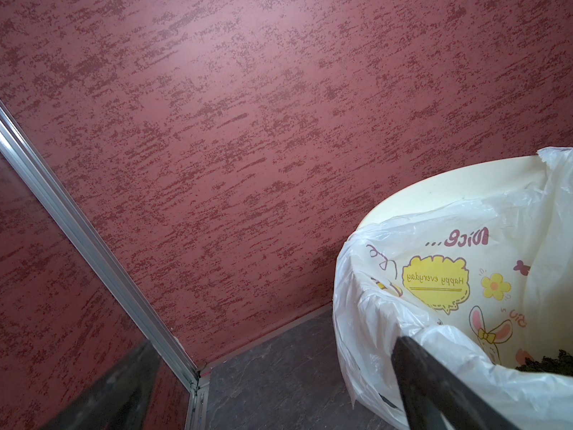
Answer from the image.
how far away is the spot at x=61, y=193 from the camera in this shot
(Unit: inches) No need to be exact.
Approx. 17 inches.
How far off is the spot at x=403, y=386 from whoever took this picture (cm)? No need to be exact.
Approx. 9 centimeters.
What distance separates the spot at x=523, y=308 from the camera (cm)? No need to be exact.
Approx. 34 centimeters.
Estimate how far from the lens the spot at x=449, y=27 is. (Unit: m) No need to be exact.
Approx. 0.49 meters.
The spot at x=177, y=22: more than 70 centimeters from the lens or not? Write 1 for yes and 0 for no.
0
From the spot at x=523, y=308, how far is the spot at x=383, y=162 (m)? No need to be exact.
Approx. 0.33 meters.
